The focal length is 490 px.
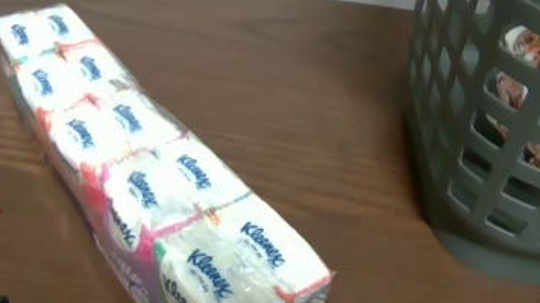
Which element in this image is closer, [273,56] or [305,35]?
[273,56]

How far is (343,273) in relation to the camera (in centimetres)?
28.2

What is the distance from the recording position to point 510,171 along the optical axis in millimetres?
229

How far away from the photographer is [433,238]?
0.310m

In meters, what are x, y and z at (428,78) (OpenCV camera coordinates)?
(0.103, -0.048, 0.326)

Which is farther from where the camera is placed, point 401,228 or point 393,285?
point 401,228

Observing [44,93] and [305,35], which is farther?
[305,35]

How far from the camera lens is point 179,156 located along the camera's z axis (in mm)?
233

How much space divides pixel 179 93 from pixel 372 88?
16.9 centimetres

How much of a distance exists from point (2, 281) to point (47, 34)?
15.1 centimetres

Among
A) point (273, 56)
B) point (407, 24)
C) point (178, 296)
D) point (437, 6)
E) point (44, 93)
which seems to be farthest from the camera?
point (407, 24)

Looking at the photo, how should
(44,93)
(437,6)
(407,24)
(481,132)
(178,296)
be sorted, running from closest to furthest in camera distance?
(178,296), (481,132), (44,93), (437,6), (407,24)

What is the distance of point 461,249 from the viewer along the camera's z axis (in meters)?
0.291

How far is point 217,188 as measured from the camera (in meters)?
0.218

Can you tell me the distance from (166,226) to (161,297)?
0.095 ft

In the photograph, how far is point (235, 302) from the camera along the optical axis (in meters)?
0.174

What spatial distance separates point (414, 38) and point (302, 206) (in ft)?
0.519

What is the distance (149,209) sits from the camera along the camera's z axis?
205 mm

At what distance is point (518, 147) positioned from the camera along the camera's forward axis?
220 millimetres

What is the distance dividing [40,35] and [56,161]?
9.4 centimetres

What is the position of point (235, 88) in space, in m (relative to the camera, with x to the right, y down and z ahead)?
(-0.029, -0.053, 0.416)

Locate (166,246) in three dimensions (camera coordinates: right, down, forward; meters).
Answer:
(-0.041, 0.037, 0.191)

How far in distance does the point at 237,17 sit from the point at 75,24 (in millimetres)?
233
